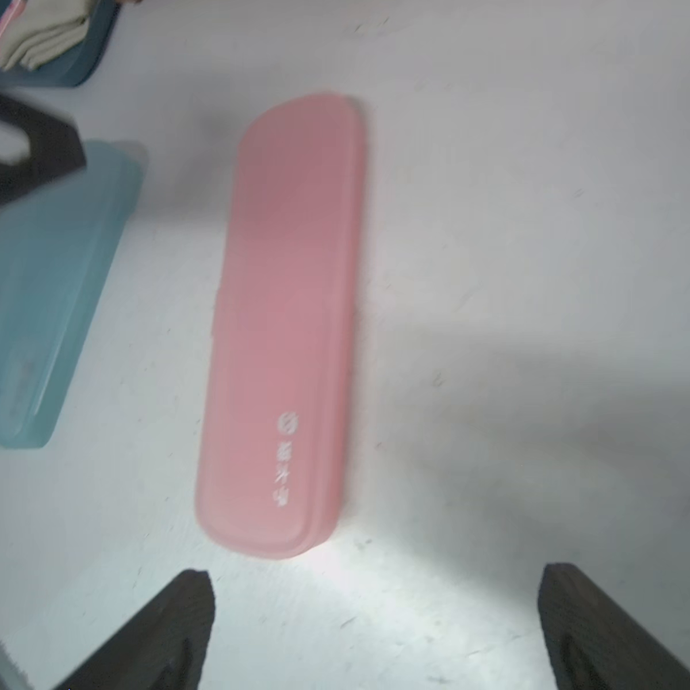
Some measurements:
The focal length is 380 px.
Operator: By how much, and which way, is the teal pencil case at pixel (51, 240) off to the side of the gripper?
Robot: The sideways correction needed to align the end effector with the teal pencil case at pixel (51, 240) is 9.0 inches left.
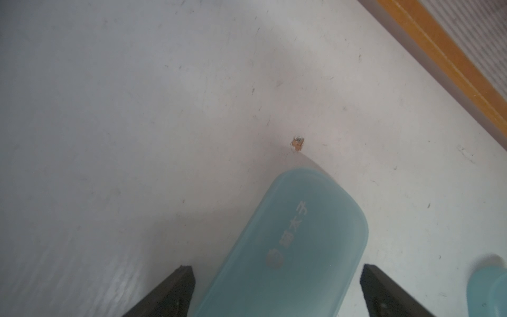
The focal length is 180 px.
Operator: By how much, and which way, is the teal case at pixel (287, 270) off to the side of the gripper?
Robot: The sideways correction needed to align the end effector with the teal case at pixel (287, 270) is 0.5 inches right.
